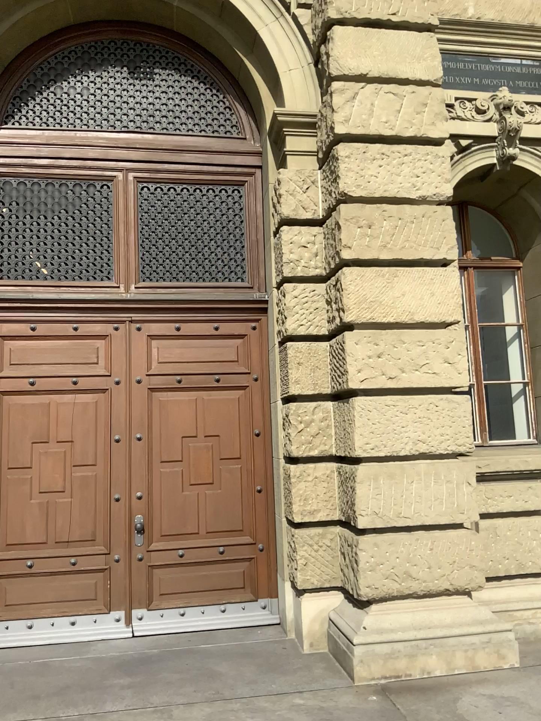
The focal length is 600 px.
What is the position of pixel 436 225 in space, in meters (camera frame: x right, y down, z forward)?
(1.32, -1.00, 4.71)

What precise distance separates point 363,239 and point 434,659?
10.4 ft

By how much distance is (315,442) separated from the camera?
4.94m

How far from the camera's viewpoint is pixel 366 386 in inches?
179

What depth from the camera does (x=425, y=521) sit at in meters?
4.39

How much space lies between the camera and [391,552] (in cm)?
434

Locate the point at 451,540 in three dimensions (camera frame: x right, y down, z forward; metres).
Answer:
(1.35, 1.40, 4.45)

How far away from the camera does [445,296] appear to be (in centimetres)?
462

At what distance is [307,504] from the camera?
195 inches

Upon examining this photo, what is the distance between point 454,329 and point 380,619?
2.18m

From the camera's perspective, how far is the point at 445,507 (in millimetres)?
4445

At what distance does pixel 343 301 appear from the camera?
4727mm

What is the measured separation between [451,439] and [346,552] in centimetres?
122

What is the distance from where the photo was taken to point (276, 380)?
4.95 metres

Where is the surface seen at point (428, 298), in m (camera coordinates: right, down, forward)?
(1.23, -0.42, 4.63)
